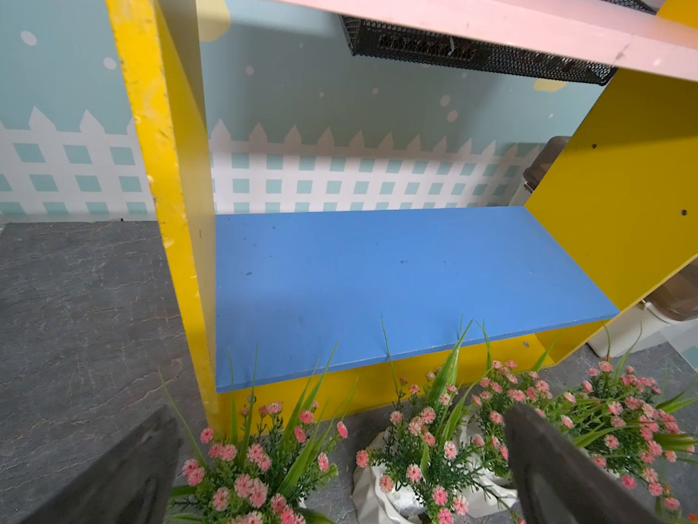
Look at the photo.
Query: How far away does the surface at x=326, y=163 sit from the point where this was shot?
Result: 0.615 meters
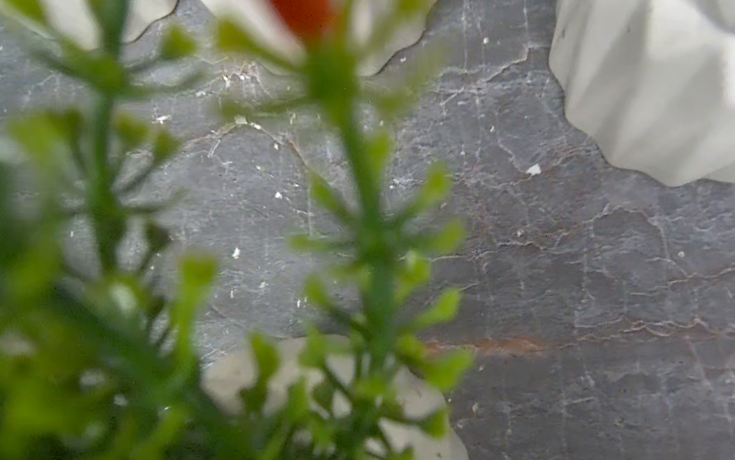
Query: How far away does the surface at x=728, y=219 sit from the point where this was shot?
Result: 0.143 meters
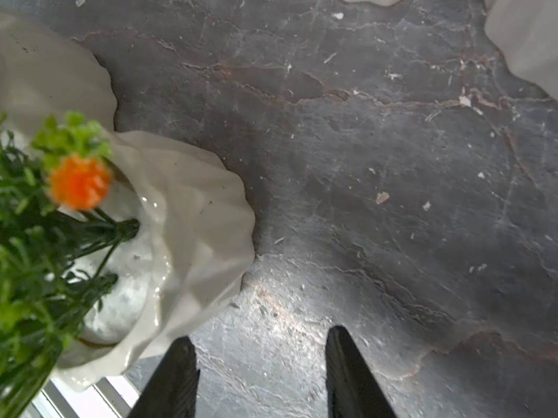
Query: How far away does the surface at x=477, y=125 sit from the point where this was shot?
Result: 0.163 meters
